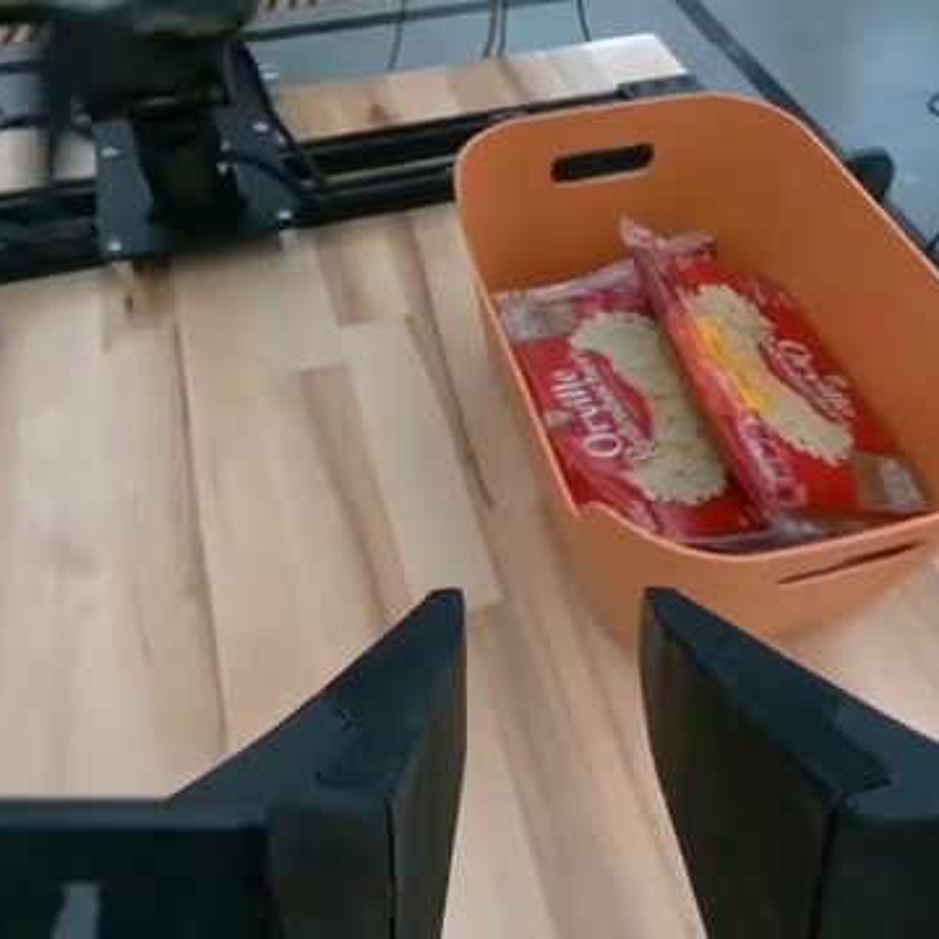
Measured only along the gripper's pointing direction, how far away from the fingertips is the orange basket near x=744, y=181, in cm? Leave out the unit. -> 39.9
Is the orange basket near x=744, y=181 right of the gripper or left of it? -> right
